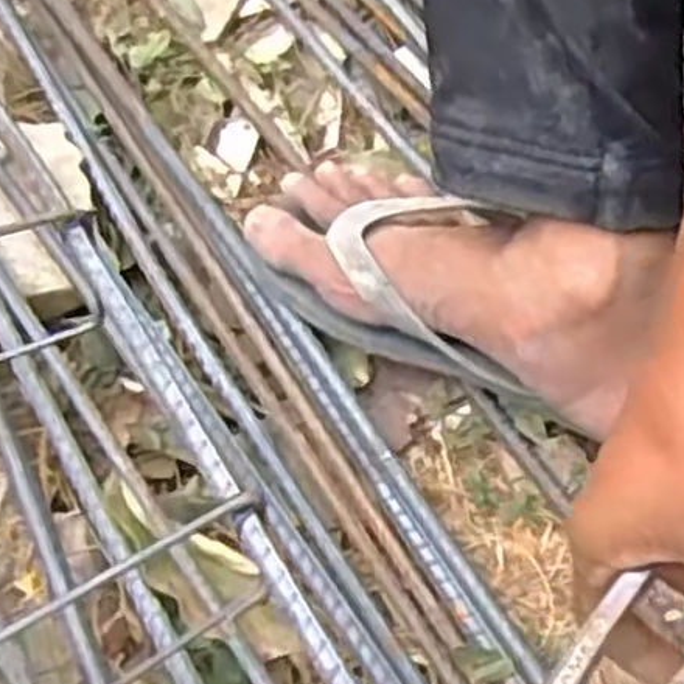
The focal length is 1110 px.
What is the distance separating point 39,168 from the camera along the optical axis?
49.2 cm

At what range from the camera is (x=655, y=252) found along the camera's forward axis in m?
0.497

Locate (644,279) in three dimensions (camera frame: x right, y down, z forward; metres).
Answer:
(0.138, -0.029, 0.502)

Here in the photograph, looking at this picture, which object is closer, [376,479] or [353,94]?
[376,479]

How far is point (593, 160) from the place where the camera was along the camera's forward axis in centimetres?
48.2

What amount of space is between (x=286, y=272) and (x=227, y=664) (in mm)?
203

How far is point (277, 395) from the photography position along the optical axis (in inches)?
24.70

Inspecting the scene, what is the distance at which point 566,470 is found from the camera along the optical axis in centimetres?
58.7

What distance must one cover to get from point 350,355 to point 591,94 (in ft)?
0.696

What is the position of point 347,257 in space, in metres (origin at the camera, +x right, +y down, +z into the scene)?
(0.003, -0.044, 0.577)

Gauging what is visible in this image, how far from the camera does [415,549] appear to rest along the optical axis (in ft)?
1.809

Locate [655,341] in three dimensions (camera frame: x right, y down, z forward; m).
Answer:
(0.145, 0.000, 0.508)

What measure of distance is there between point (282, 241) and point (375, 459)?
12.6 centimetres

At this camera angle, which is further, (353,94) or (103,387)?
(353,94)

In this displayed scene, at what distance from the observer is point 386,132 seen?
702 millimetres

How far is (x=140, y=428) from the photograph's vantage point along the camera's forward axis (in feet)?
2.022

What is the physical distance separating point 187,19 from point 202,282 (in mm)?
193

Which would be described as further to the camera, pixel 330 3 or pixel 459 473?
pixel 330 3

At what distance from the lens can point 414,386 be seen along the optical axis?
2.032 feet

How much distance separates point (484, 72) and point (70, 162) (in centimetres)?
28.2

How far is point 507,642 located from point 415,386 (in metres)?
0.159
